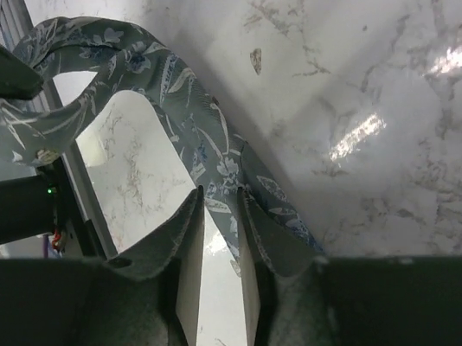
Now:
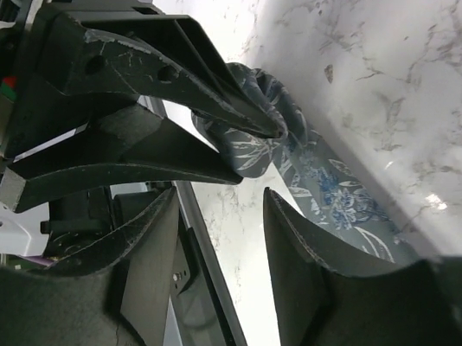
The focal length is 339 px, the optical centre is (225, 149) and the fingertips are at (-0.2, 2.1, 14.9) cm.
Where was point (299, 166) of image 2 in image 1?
[216, 178]
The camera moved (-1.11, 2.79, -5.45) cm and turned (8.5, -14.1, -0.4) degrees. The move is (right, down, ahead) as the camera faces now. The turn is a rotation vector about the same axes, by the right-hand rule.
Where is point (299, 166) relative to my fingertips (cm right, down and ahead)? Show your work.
In image 1: (216, 178)
Lens distortion: small
Without the rotation = (216, 178) rotated by (-8.5, 14.1, 0.4) degrees = (301, 232)
Disparity in y = 232 - 166 = 66 px
Pixels from centre = 232 - 149 = 83 px
Depth = (focal length · move down - pixels from centre · move ahead) / disparity = (339 · 2.79 - 83 · (-5.45)) / 66 = (945.81 - (-452.35)) / 66 = 1398.16 / 66 = 21.2 cm
Right of the camera = (x - centre x) · depth / focal length = (299 - 225) · 21.2 / 339 = 4.6 cm
Down from the camera = (y - centre y) · depth / focal length = (166 - 149) · 21.2 / 339 = 1.1 cm
Offset = (right, down, depth) - fingertips = (4.6, 1.1, 21.2) - (-0.2, 2.1, 14.9) = (4.8, -1.0, 6.3) cm
Is that point where the fingertips would close? no
